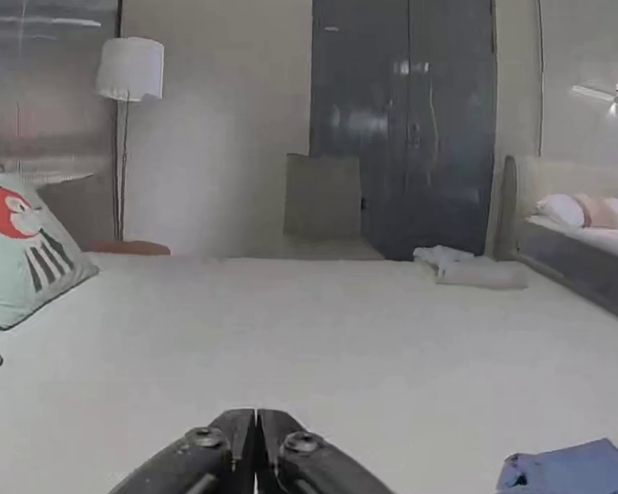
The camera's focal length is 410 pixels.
The spot at (550, 159) appears at a camera distance of 295 centimeters.
Measured in 3D, the distance from the spot at (550, 159) to the spot at (331, 60) is 194 centimeters.
From the lens, the spot at (12, 141) is about 139 centimeters away.
The camera sees the spot at (388, 32) at a depth of 265 centimeters.
A straight line from the spot at (297, 10) to the spot at (388, 32) would be 67 centimeters long.
The spot at (310, 13) appears at a camera distance of 256 centimeters.
The spot at (331, 60) is at a depth of 265 centimeters.
The vector from the spot at (554, 43) to the spot at (310, 13) has a length of 207 centimeters.
